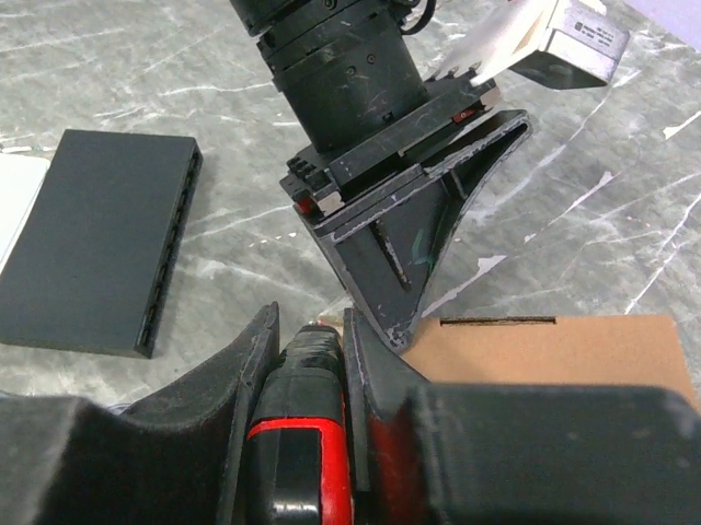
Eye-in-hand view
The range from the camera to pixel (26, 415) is 33 mm.
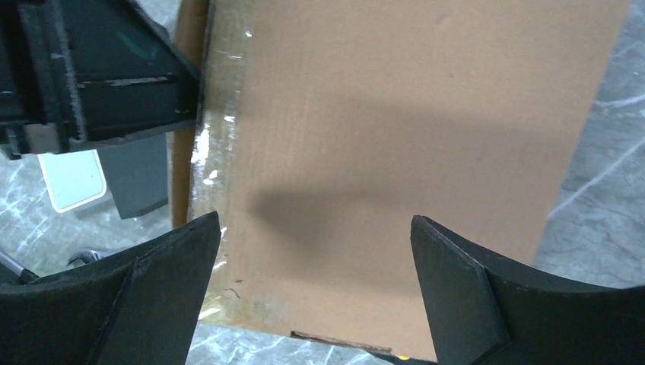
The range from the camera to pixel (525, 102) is 164 mm.
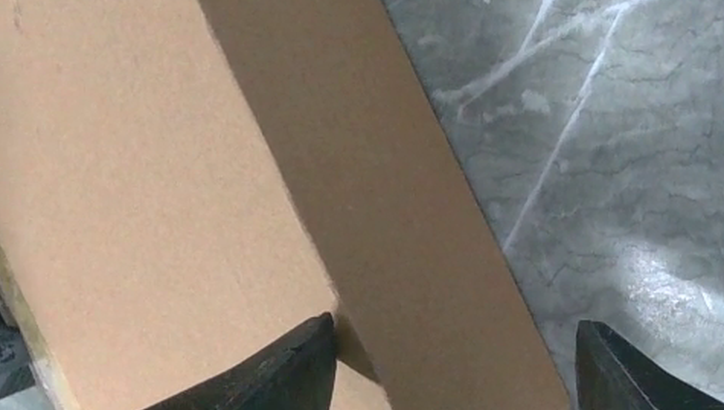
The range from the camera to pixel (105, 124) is 207 mm.
